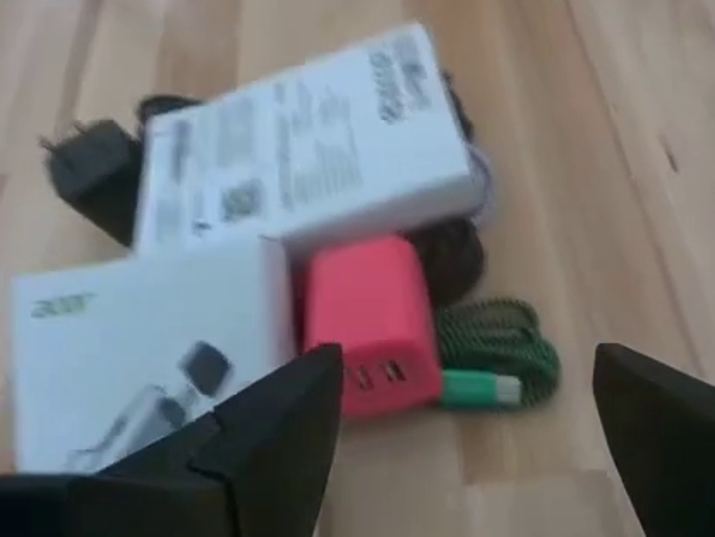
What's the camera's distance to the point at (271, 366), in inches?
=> 6.0 in
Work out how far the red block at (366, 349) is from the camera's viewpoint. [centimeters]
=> 14.3 cm
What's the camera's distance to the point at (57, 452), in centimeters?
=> 16.5 cm
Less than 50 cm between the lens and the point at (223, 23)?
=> yes
